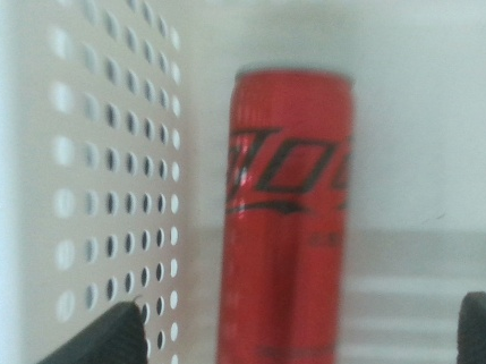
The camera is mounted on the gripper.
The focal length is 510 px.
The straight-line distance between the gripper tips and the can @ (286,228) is 3.8 inches.
